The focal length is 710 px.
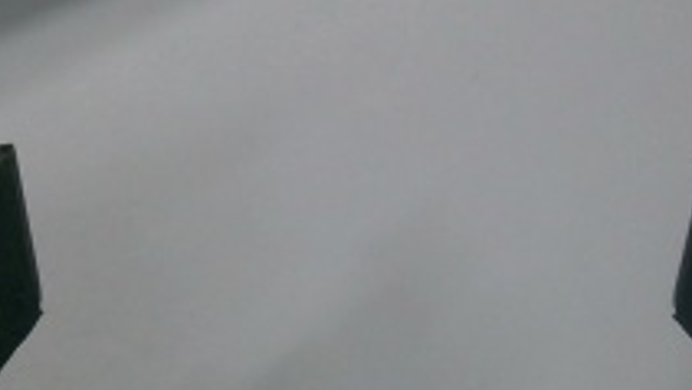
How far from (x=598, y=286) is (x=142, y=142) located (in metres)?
0.125

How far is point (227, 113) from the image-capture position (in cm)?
20.1

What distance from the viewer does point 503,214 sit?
19.4 centimetres

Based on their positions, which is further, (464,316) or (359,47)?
(359,47)

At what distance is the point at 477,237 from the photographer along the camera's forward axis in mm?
188

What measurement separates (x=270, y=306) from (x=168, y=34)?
98 mm

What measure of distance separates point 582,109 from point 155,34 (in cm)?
13.3

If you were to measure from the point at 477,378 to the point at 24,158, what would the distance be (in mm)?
126

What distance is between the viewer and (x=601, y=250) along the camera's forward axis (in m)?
0.192

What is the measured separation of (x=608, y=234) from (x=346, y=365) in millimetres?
83

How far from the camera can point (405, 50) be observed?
22.8 cm

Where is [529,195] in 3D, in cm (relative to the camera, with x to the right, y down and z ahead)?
(5.0, 0.0, 19.9)

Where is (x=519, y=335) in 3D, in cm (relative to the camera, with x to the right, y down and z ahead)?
(4.1, 3.4, 17.3)

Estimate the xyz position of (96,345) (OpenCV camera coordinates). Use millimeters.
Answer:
(-55, 34, 155)

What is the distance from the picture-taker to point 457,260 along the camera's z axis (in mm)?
183

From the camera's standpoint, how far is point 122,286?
165 millimetres

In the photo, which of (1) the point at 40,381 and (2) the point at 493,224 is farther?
(2) the point at 493,224

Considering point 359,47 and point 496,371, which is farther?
point 359,47

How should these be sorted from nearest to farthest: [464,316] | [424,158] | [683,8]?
[464,316] < [424,158] < [683,8]

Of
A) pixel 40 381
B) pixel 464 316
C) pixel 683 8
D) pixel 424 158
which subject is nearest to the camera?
pixel 40 381

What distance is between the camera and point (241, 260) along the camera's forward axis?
173 millimetres

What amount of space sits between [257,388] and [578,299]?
83mm

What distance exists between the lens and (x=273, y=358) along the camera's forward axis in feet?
0.524
